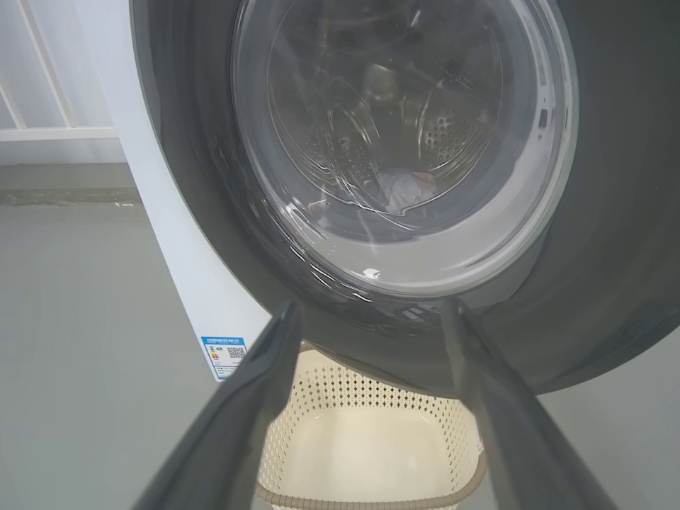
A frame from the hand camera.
Query: Calculate the distance from point (10, 168) to point (339, 104).
a) 140cm
b) 391cm
c) 234cm
d) 84cm
Result: a) 140cm
Query: How far away from the viewer does point (126, 362) sit?
a) 68cm
b) 48cm
Result: a) 68cm
Query: distance camera point (10, 168)
a) 77cm
b) 200cm
c) 124cm
d) 47cm
Result: c) 124cm
Query: Estimate the real-world distance between point (185, 293) and point (659, 475).
a) 71cm
b) 286cm
c) 143cm
Result: a) 71cm
